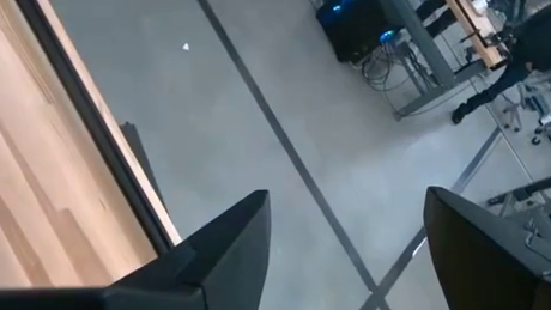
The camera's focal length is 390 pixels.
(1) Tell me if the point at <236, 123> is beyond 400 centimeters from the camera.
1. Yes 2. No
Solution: 2
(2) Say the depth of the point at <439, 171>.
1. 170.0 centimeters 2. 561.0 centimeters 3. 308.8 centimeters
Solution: 3
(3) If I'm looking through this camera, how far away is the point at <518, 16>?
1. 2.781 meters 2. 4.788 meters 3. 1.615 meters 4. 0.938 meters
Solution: 1
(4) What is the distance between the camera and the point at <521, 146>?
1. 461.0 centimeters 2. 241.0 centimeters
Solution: 1
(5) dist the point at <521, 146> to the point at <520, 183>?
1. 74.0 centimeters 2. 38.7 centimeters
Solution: 1
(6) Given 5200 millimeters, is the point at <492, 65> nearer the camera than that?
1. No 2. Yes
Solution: 2
